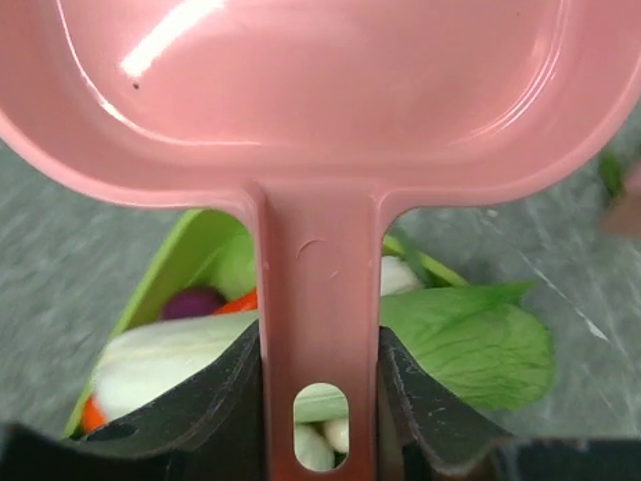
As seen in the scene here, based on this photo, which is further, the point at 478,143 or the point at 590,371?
the point at 590,371

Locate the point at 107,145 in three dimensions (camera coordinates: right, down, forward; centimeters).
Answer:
(-5.1, -2.3, 13.5)

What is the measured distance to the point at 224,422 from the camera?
0.271 feet

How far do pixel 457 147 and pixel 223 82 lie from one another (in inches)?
2.40

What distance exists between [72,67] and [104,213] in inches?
17.68

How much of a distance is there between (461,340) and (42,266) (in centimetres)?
43.1

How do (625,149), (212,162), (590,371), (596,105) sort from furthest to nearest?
1. (625,149)
2. (590,371)
3. (212,162)
4. (596,105)

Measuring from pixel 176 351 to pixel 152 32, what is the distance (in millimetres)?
237

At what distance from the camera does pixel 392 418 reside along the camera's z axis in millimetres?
84

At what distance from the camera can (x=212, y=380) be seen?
9.9 centimetres

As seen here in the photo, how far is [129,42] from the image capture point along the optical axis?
140 mm

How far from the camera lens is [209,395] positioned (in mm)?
92

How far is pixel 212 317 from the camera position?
0.366 meters

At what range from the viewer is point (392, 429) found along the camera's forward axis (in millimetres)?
79

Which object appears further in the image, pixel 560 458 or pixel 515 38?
pixel 515 38

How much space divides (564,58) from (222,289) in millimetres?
368

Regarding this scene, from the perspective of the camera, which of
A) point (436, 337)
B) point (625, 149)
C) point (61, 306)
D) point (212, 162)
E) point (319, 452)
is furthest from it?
point (61, 306)

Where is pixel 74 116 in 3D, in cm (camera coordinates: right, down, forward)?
(-5.8, -2.9, 13.4)

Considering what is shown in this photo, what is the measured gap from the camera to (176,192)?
0.114m

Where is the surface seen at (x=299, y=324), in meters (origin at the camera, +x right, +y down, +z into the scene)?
(-0.004, 0.019, 0.119)

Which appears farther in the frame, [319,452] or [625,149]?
[625,149]

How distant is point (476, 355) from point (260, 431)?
0.284m

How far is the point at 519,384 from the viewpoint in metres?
0.343
